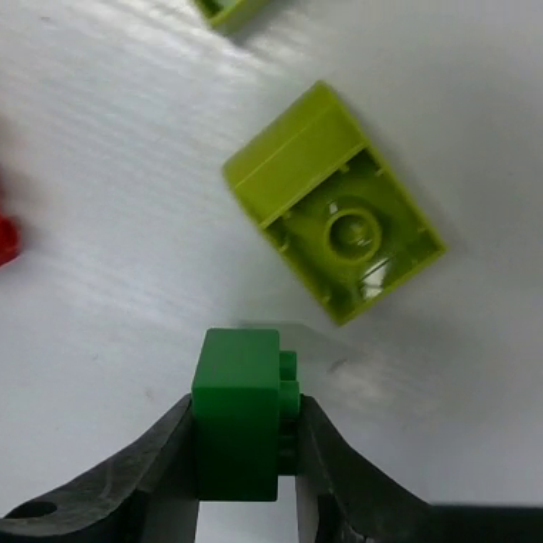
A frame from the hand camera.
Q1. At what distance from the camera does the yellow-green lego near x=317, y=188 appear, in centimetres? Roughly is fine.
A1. ~13 cm

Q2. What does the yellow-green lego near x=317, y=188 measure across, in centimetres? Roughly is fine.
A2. ~3 cm

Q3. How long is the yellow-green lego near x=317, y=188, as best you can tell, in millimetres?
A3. ~47 mm

